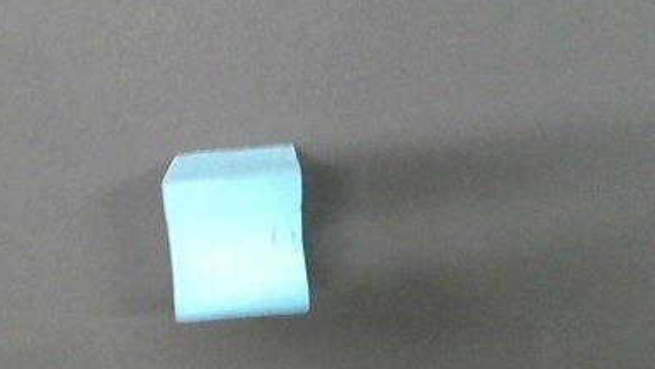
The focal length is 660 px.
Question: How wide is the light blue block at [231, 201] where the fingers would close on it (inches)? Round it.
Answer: Best guess: 2 inches.

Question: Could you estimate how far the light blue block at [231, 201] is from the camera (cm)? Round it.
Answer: I'd estimate 26 centimetres.

